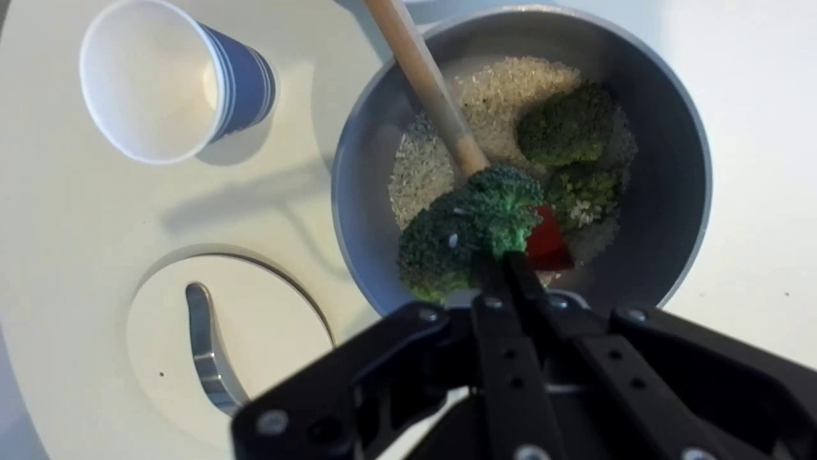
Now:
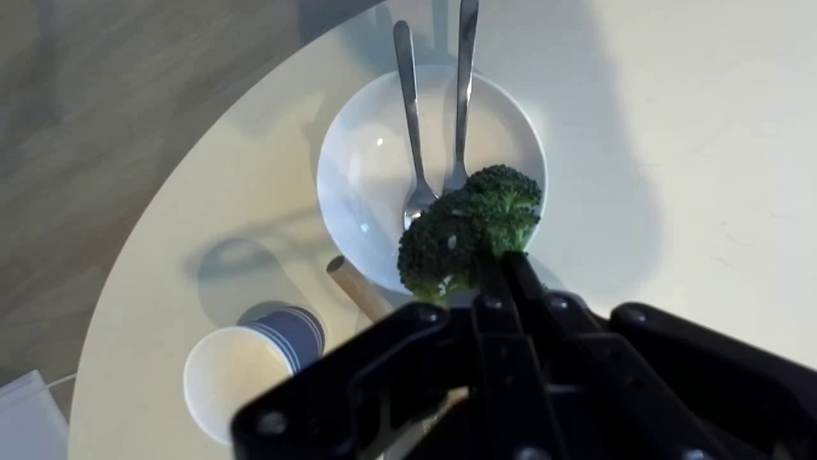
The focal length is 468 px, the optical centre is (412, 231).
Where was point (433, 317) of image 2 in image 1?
on the gripper
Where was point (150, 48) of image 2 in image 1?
out of view
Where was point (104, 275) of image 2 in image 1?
hidden
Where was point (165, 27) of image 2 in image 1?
out of view
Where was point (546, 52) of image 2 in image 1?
out of view
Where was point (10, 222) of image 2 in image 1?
out of view
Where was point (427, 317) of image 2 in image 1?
on the gripper
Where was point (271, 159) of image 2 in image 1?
out of view
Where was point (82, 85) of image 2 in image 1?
out of view
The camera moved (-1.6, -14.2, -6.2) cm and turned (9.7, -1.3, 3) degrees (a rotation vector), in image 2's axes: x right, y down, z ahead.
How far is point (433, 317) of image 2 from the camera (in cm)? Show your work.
Match in image 1: it moves with the camera, so can't triangulate
Estimated depth ≈ 11.9 cm
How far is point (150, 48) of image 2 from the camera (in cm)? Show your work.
Match in image 1: out of view, so can't triangulate
Estimated depth ≈ 113.7 cm
